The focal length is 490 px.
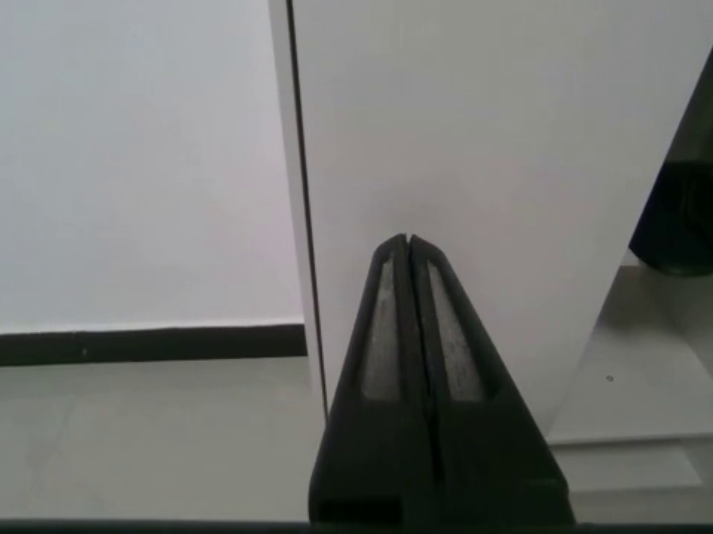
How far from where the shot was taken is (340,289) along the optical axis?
0.359 metres

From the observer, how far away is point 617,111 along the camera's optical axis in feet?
0.949

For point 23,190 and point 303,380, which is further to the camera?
point 303,380

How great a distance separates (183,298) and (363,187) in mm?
510

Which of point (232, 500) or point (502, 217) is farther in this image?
point (232, 500)

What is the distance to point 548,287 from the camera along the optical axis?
37.8cm

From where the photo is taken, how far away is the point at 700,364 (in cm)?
61.2

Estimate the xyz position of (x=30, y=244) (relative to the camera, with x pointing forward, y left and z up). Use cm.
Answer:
(66.4, 43.9, 3.1)

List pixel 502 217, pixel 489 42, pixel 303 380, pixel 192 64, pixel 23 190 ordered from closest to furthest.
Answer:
1. pixel 489 42
2. pixel 502 217
3. pixel 192 64
4. pixel 23 190
5. pixel 303 380

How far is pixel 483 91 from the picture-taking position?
10.85 inches

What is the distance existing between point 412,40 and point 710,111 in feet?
1.693

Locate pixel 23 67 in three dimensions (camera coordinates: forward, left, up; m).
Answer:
(0.523, 0.353, 0.212)

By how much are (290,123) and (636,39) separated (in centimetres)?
19.6

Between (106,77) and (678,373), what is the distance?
30.01 inches

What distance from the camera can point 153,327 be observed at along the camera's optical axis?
2.503 ft

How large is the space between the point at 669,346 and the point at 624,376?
0.091 meters

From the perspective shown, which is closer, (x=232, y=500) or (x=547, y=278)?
(x=547, y=278)

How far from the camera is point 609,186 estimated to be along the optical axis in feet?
1.056

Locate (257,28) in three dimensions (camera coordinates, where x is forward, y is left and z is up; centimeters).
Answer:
(50.5, 10.1, 24.5)

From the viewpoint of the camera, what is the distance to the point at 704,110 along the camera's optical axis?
22.68 inches

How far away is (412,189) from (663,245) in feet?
0.952

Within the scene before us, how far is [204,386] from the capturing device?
0.766m

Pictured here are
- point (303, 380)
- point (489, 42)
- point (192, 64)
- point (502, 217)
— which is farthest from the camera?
point (303, 380)
